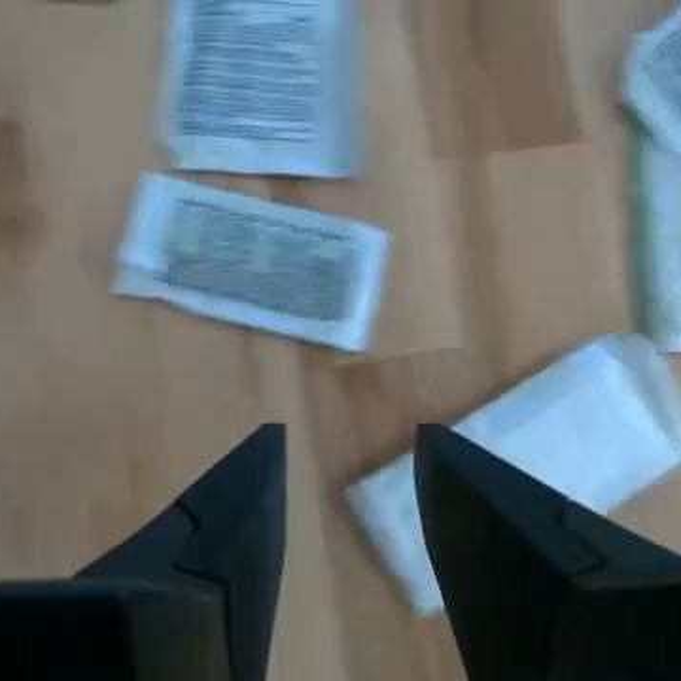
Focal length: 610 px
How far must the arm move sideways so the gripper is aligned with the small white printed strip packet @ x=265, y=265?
0.02 m to the left.
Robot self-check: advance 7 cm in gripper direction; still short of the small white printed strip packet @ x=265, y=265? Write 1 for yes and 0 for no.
0
